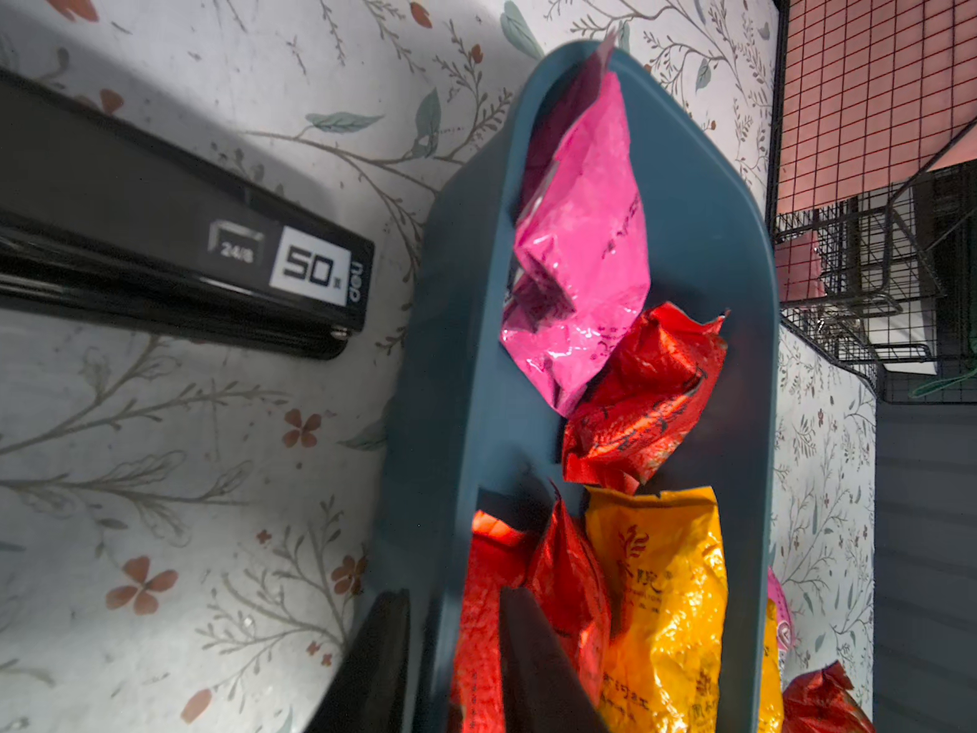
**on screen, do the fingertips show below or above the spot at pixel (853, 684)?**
Above

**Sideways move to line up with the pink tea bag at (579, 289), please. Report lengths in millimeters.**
Right by 39 mm

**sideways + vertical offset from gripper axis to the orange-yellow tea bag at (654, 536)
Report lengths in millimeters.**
Right by 82 mm, down by 40 mm

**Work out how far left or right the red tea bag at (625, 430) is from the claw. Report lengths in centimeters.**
Right by 7.4 cm

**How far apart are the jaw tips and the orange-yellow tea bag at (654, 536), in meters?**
0.108 m

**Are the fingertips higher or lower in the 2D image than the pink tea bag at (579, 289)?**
Lower

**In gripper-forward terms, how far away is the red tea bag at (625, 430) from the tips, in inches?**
3.3 in

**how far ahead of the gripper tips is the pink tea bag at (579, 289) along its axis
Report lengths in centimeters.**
5.7 cm

